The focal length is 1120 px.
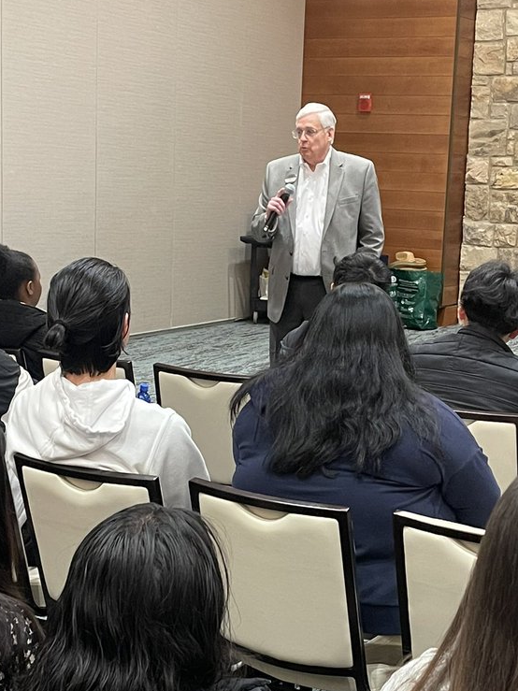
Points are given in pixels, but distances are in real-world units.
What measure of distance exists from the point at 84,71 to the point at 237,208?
2192mm

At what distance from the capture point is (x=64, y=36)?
7.67m

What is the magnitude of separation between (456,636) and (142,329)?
24.9 feet

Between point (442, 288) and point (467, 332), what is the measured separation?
625cm

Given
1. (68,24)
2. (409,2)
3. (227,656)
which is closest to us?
(227,656)

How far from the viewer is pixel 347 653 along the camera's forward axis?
2.35 meters

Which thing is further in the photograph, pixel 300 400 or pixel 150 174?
pixel 150 174

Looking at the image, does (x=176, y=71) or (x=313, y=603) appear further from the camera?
(x=176, y=71)

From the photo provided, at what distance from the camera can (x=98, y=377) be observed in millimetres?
2811

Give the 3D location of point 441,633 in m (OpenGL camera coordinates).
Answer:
(0.37, -0.58, -2.23)

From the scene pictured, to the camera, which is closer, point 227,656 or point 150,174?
point 227,656

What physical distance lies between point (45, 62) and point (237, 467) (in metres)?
5.51

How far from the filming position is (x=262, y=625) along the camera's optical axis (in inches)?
96.0

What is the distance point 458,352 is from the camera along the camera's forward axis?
3.55m

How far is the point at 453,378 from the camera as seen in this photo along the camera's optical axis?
349 centimetres

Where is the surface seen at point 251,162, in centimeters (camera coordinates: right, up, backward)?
(-6, 159, -981)

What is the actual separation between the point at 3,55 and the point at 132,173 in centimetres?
152

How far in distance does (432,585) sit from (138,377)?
518 centimetres

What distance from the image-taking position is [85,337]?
2.73 m

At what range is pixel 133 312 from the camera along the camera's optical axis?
331 inches

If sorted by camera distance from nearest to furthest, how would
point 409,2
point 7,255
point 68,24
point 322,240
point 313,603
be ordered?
point 313,603 < point 7,255 < point 322,240 < point 68,24 < point 409,2

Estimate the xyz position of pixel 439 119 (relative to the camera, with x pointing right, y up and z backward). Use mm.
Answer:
(1553, 1941, -9644)

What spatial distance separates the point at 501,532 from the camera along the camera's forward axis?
3.86ft
